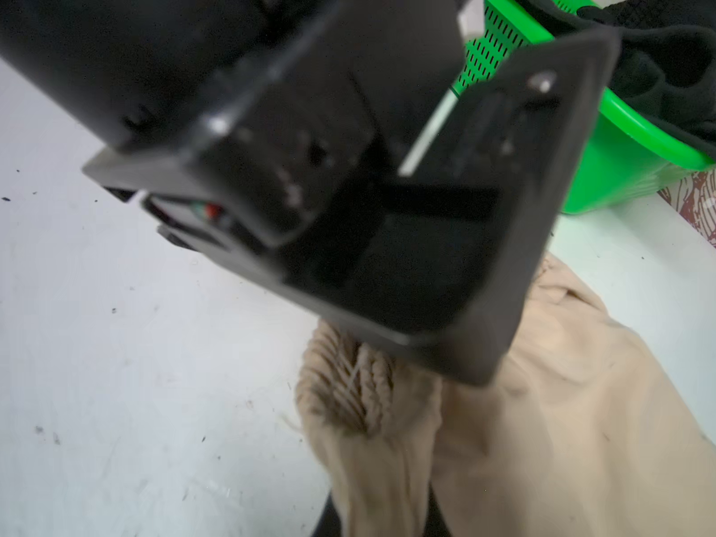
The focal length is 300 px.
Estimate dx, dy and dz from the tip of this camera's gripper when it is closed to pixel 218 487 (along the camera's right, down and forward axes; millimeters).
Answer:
(-58, 28, 24)

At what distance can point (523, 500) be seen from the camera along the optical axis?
0.128m

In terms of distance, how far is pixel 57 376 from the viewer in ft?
0.409

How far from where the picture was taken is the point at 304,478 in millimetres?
126

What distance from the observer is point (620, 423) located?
153mm

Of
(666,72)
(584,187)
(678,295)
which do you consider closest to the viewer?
(666,72)

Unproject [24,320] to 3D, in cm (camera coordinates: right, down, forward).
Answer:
(-13.2, 1.9, 13.1)

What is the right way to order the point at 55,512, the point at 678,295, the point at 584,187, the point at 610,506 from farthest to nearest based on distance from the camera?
the point at 678,295 → the point at 584,187 → the point at 610,506 → the point at 55,512

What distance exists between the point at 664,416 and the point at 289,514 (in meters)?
0.205

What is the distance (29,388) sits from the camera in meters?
0.121

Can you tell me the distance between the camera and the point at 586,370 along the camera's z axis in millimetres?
161

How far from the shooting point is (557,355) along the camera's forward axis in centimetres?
16.3

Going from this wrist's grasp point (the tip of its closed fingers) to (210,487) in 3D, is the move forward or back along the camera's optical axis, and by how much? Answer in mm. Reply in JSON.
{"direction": "forward", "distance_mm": 23}

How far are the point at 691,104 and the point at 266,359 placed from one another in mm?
278

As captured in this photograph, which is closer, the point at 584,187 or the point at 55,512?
the point at 55,512

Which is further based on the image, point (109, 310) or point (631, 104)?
point (631, 104)

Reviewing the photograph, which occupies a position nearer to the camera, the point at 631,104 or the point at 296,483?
the point at 296,483

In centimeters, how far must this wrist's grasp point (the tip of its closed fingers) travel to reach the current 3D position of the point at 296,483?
5.3

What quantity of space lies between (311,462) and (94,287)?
0.120 m

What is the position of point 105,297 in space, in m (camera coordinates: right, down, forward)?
(-0.111, 0.012, 0.142)

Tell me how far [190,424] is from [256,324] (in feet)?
0.148

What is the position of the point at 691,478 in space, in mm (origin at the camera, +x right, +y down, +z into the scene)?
(181, 107, 151)

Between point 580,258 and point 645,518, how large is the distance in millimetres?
175

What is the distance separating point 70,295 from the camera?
14.0cm

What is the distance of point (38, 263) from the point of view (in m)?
0.143

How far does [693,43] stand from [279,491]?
0.305 m

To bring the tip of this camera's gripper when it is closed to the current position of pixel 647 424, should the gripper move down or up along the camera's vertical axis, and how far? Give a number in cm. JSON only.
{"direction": "down", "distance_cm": 3.2}
